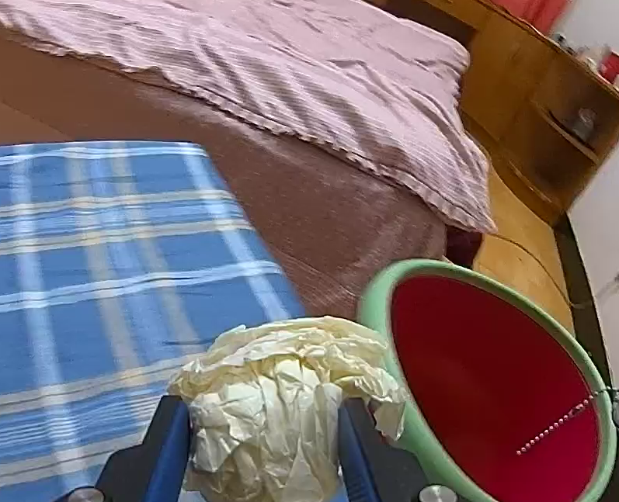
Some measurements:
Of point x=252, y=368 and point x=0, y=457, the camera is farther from point x=0, y=457.
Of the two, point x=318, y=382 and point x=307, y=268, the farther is point x=307, y=268.
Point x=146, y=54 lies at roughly 77 cm from the camera.
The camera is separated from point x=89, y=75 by 75 cm.
